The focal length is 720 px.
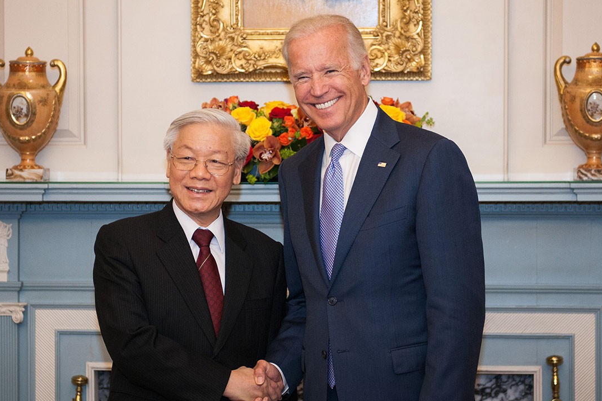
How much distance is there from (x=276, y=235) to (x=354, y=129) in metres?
1.37

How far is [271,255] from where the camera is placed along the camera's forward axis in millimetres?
2394

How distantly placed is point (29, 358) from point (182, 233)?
1.72 metres

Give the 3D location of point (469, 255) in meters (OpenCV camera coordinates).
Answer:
(0.45, 0.15, 1.91)

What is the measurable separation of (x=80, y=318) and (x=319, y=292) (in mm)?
1848

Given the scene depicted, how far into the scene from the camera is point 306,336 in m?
2.14

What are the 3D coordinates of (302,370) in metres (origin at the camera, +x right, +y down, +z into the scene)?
(0.01, 0.54, 2.27)

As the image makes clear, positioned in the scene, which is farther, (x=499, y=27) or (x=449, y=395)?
(x=499, y=27)

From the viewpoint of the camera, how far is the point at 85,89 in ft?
11.8

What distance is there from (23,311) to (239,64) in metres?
1.60

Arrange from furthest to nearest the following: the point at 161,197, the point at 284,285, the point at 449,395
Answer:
the point at 161,197, the point at 284,285, the point at 449,395

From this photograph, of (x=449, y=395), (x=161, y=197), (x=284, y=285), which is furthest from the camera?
(x=161, y=197)

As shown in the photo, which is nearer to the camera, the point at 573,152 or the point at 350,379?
the point at 350,379

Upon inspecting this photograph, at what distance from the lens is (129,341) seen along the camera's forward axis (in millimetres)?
2062

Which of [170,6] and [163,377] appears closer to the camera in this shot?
[163,377]

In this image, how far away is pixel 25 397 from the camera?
138 inches

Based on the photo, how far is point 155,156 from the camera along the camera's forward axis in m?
3.54

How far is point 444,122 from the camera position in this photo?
3.48m

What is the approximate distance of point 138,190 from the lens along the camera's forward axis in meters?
3.21

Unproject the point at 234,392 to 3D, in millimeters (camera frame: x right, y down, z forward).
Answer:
(-193, 561, 2088)

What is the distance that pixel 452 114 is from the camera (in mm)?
3480

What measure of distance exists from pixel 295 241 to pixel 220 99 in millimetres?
1572

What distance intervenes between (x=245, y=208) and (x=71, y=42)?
1232 mm
